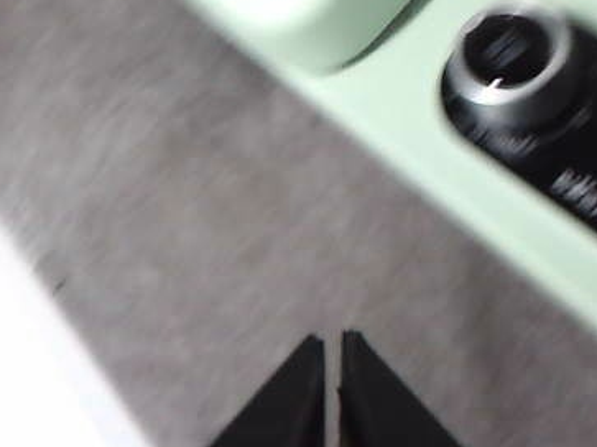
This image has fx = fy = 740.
1. Please identify which of the spot at pixel (x=349, y=434) and the spot at pixel (x=244, y=216) is nearest the camera.
the spot at pixel (x=349, y=434)
2. Distance from the spot at pixel (x=349, y=434) to the spot at pixel (x=244, y=216)?
8.5 in
3. I want to know how far the spot at pixel (x=92, y=104) is from the camera.
15.1 in
